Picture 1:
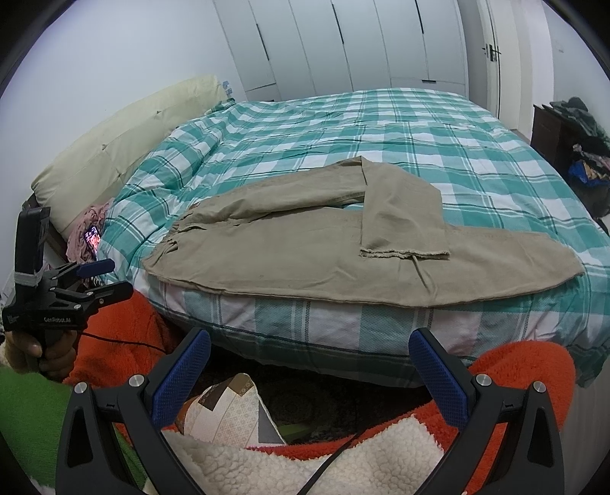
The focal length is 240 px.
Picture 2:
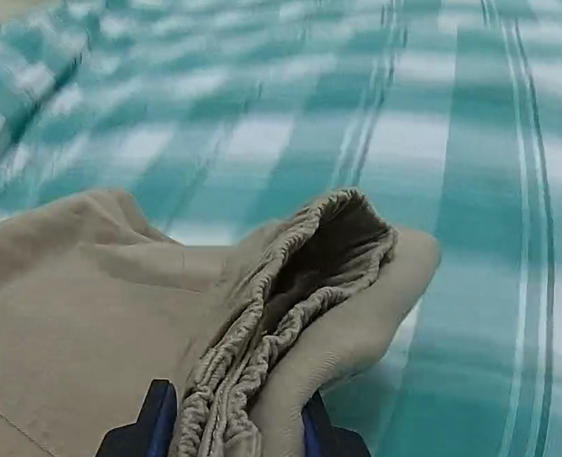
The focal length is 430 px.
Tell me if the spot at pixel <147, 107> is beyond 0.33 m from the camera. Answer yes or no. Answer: yes
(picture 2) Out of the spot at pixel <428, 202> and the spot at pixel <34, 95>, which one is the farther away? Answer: the spot at pixel <34, 95>
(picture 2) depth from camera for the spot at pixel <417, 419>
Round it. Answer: 0.23 m
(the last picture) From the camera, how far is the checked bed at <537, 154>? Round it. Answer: 0.37 m
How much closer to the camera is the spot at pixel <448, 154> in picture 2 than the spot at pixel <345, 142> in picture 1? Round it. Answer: 0.36 m
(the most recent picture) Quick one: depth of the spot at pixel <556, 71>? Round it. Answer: 0.47 m
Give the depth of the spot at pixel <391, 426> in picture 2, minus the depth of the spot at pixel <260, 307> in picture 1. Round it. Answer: -0.13 m
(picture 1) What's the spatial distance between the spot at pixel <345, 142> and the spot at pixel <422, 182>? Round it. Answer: 0.39 m
